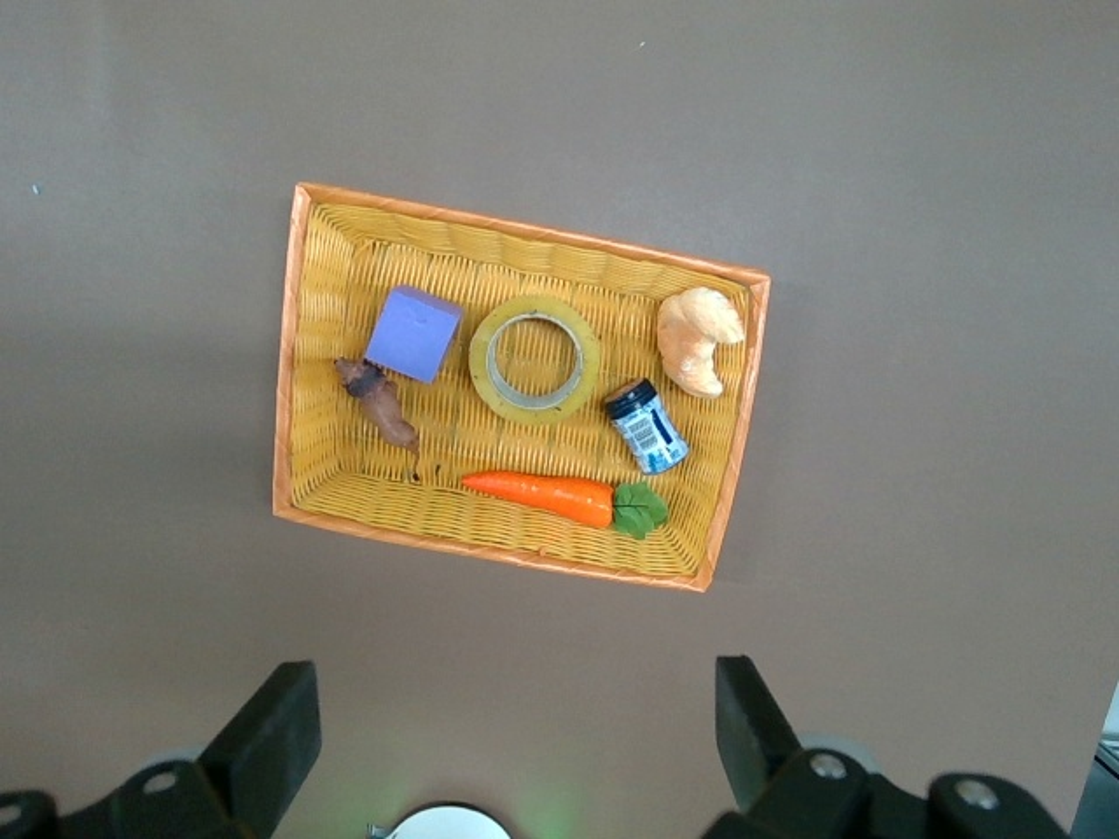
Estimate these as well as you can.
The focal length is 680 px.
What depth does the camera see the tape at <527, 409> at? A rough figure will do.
Somewhere near 59 centimetres.
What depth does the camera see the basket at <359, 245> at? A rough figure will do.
Somewhere near 60 centimetres.
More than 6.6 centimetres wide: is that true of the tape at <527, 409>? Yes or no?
Yes.
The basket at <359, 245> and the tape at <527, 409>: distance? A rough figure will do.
Approximately 21 centimetres.
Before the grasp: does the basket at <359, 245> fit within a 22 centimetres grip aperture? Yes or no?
No.
